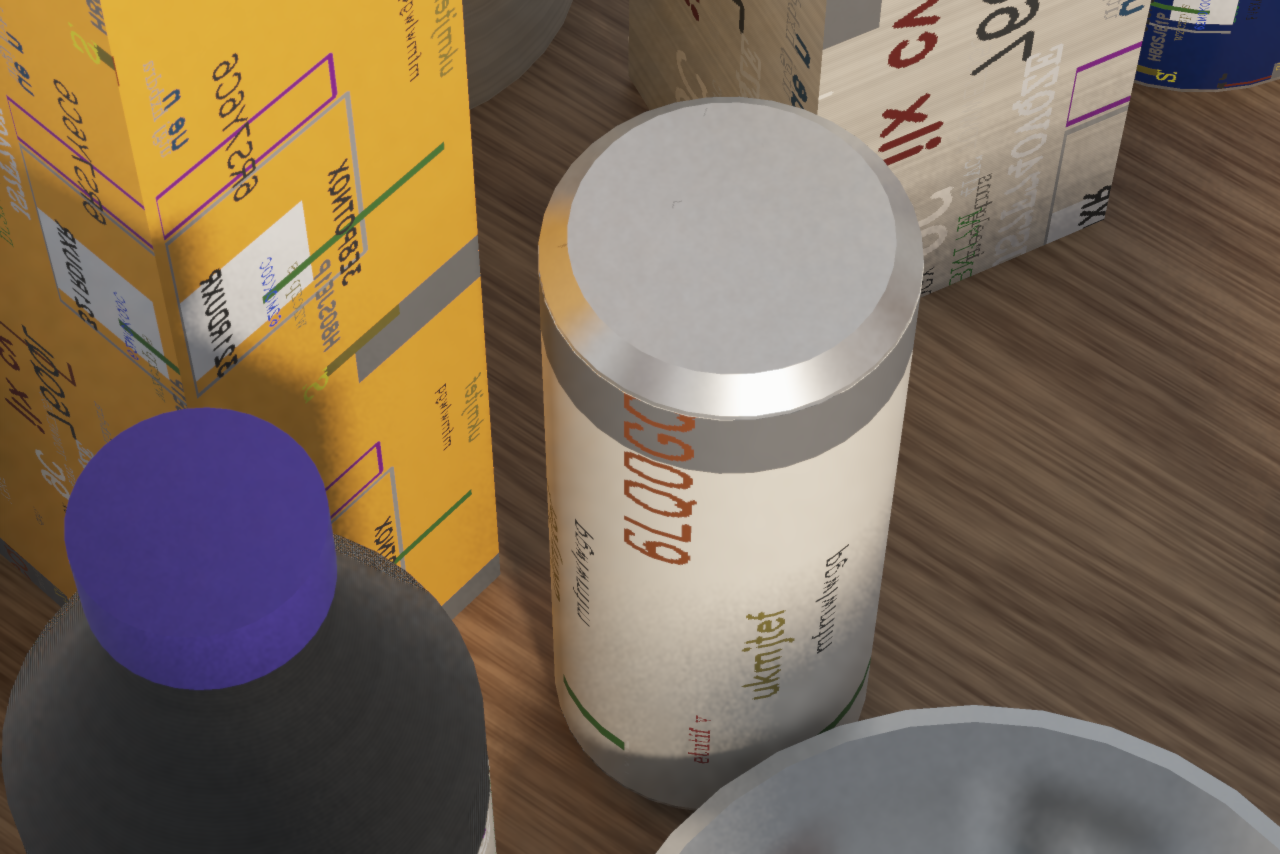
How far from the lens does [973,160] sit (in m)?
0.581

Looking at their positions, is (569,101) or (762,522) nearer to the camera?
(762,522)

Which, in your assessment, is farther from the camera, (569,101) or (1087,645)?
(569,101)

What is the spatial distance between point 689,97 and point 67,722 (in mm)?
236

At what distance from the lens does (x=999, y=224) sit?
0.604 m

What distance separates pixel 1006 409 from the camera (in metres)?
0.601

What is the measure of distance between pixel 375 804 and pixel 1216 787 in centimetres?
17.2

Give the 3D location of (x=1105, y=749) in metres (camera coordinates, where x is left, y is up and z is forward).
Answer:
(-0.074, -0.051, 0.533)

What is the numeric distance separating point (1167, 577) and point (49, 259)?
220 mm

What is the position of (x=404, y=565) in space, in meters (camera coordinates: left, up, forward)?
(0.038, -0.023, 0.547)

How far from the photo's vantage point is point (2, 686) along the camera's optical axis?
0.572 m

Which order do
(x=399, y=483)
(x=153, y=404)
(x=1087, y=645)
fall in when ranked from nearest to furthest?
(x=153, y=404), (x=399, y=483), (x=1087, y=645)

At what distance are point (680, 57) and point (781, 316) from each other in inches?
6.31

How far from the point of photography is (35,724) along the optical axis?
1.363ft

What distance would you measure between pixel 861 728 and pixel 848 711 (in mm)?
16

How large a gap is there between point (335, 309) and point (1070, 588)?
167mm

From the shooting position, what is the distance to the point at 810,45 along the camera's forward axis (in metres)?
0.535

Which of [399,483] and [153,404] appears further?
[399,483]

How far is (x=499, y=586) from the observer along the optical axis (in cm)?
58.2

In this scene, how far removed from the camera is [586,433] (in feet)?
1.540

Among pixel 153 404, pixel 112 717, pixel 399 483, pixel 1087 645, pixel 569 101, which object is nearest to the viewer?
pixel 112 717

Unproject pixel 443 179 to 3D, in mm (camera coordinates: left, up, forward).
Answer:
(28, 35, 474)

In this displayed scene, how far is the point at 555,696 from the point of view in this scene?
0.571 metres
